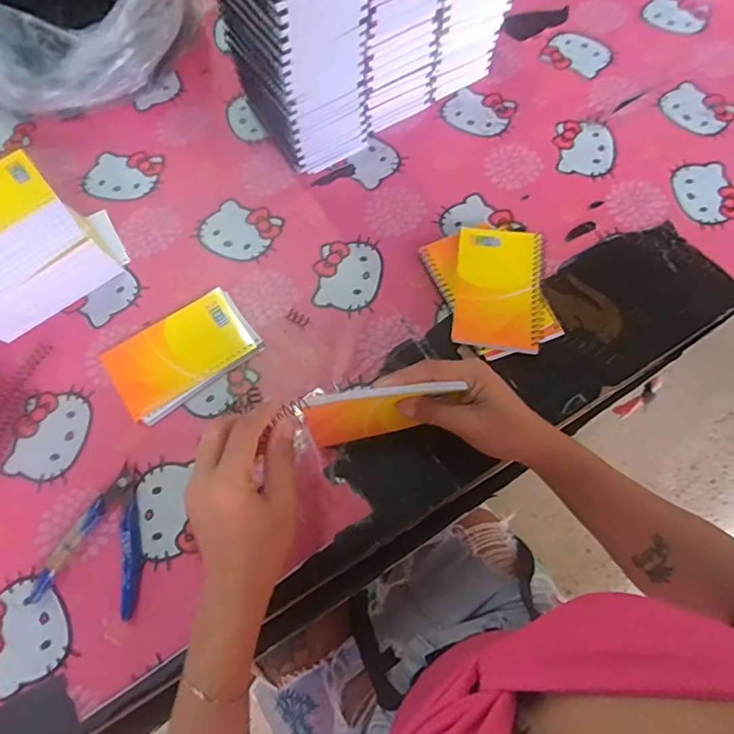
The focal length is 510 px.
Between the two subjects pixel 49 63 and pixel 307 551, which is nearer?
pixel 307 551

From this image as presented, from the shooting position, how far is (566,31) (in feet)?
2.21

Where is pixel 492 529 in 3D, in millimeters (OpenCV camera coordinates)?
(153, 199, 618)

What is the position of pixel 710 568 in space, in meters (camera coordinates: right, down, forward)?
(0.269, 0.158, 0.396)

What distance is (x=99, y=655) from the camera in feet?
1.31

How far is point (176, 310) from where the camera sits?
51.1 cm

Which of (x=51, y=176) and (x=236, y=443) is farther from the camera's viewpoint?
(x=51, y=176)

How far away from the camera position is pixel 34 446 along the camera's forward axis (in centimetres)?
46.1

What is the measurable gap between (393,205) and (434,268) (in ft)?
0.33

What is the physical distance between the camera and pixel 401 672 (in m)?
0.46

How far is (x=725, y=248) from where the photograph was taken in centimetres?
53.5

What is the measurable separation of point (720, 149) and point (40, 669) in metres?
0.84

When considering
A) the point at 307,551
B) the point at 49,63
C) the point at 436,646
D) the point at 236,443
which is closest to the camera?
the point at 236,443

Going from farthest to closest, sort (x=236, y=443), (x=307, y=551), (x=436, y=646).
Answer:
(x=436, y=646) → (x=307, y=551) → (x=236, y=443)

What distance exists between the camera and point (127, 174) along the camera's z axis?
0.58 metres

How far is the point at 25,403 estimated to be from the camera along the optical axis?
478 mm

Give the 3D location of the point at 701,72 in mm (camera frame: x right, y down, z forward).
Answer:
(417, -367, 630)

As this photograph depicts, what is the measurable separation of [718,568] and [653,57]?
59.6 centimetres

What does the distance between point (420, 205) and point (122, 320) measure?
1.100 feet

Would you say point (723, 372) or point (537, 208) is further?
point (723, 372)

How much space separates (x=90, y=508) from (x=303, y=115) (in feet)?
1.36

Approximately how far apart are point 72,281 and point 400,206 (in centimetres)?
34.4

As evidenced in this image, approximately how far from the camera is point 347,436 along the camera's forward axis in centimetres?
45.7
